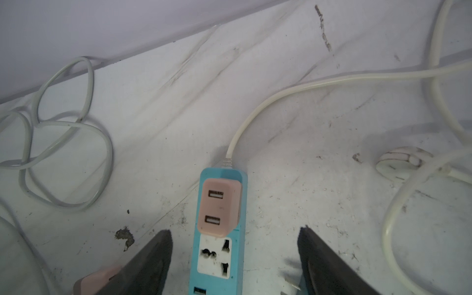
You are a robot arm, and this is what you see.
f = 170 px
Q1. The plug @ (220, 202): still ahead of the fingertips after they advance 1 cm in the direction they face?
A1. Yes.

